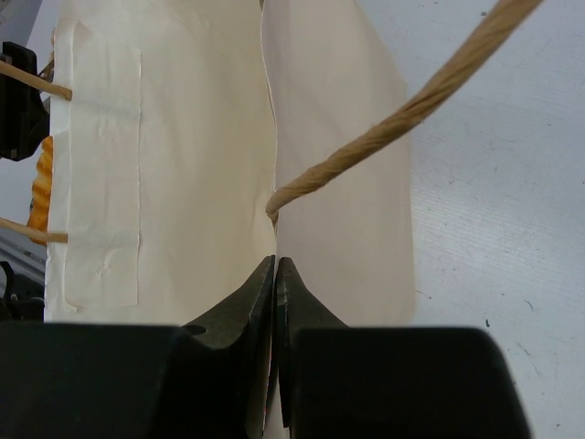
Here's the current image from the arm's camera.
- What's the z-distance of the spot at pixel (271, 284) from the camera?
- About 11.5 centimeters.
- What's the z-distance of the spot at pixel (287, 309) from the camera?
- About 9.0 centimeters.
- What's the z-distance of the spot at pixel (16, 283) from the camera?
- About 58.2 centimeters.
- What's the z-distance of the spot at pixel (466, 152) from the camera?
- About 40.0 centimeters.
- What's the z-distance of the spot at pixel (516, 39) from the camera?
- About 39.4 centimeters.
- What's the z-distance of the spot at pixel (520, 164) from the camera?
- About 38.3 centimeters.
